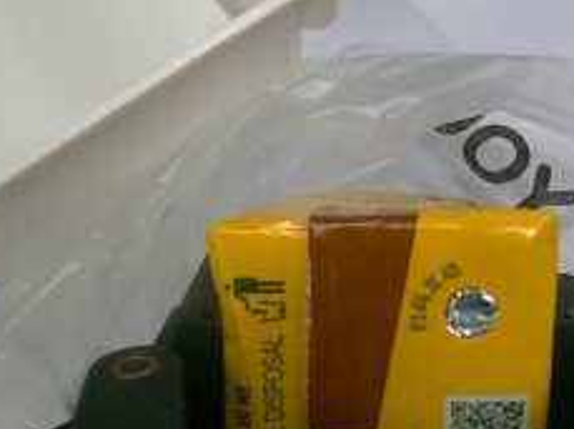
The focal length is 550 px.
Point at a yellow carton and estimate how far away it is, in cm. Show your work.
Position in the image: (389, 289)
Edge pixels: (226, 377), (547, 377)
Size in the image = 547 - 226 = 321 px
Physical size ≈ 4.3 cm
Depth = focal length · physical size / size in the image = 550 · 4.3 / 321 = 7.4 cm
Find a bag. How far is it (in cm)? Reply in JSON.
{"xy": [572, 144], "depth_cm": 22.9}
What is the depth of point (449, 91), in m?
0.16
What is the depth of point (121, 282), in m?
0.18
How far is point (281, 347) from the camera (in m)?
0.07
